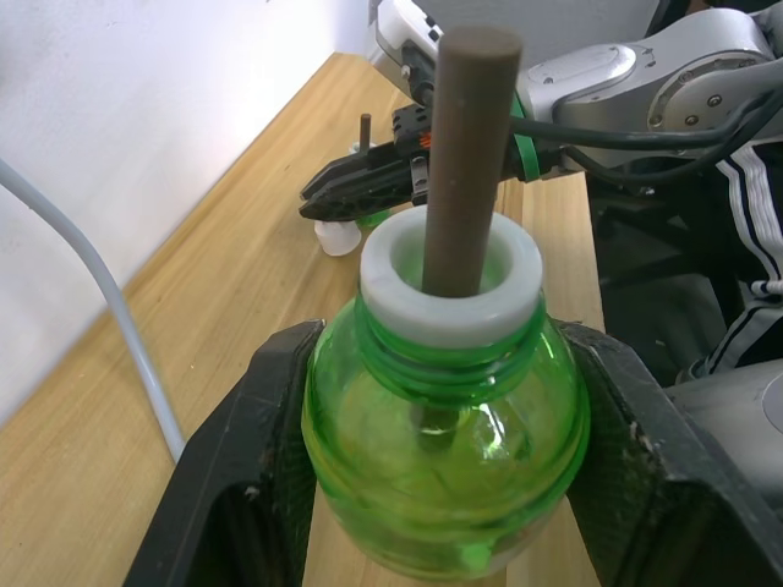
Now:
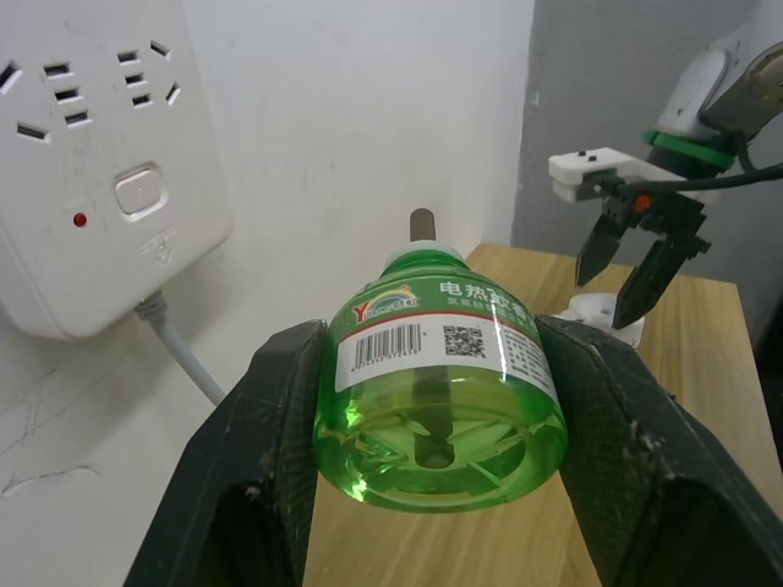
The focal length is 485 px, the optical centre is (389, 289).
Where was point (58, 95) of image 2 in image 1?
out of view
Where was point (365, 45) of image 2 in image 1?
out of view
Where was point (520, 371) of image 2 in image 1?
moved
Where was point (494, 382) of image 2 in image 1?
moved
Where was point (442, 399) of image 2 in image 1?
moved
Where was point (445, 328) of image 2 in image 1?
moved
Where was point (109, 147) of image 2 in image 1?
out of view
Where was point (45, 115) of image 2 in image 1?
out of view
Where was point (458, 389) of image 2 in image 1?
moved
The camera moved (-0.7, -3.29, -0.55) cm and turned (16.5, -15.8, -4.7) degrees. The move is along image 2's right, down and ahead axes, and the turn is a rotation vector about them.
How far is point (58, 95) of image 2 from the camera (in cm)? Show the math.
Same point in image 1: out of view, so can't triangulate
Depth by eye ≈ 12.7 cm
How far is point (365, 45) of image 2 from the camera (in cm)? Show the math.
Same point in image 1: out of view, so can't triangulate
Depth by eye ≈ 33.0 cm
